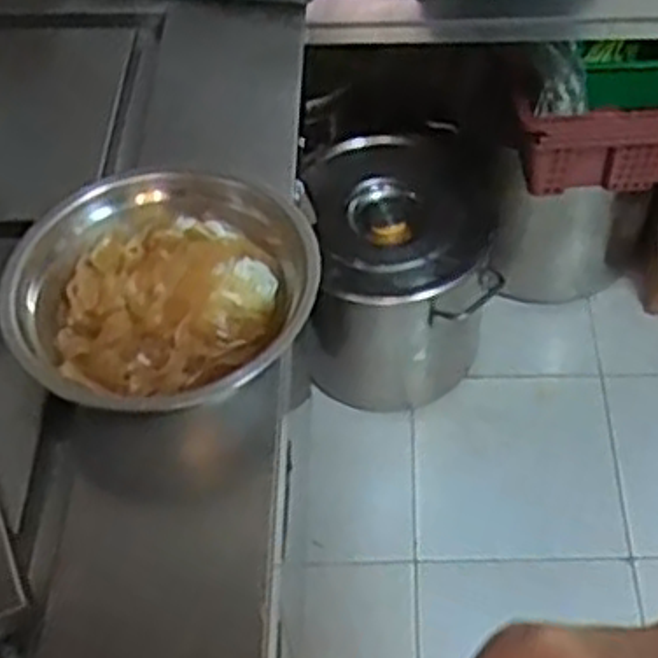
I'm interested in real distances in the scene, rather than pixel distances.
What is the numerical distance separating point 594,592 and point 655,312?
469 millimetres

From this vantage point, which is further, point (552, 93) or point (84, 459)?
point (552, 93)

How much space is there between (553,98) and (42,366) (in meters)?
0.835

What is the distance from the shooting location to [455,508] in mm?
1488

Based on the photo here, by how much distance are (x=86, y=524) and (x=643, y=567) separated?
980mm

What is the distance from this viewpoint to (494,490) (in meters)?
1.514

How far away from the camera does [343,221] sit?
135.5 centimetres

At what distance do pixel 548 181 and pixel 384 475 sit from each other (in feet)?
1.604

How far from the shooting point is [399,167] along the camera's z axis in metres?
1.432

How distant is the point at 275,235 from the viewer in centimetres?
69.8

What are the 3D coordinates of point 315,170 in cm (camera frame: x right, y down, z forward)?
(-1.8, -21.6, 138.5)

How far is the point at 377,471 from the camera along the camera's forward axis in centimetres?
149.4

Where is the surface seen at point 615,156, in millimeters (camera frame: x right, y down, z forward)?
(359, -216, 1250)

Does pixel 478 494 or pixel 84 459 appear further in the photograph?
pixel 478 494

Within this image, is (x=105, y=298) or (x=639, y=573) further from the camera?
(x=639, y=573)

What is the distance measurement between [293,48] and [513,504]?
84.5 centimetres

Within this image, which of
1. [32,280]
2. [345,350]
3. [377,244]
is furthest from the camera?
[345,350]

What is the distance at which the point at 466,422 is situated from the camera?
1556 mm

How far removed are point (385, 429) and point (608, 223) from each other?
463 millimetres

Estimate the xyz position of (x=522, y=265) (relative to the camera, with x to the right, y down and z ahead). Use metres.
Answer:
(0.299, -0.099, 1.564)

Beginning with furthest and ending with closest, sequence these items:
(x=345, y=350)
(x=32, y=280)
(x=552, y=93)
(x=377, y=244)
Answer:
(x=345, y=350)
(x=377, y=244)
(x=552, y=93)
(x=32, y=280)

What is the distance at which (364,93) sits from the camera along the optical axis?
1416 millimetres

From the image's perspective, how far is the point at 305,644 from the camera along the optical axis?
4.358 feet
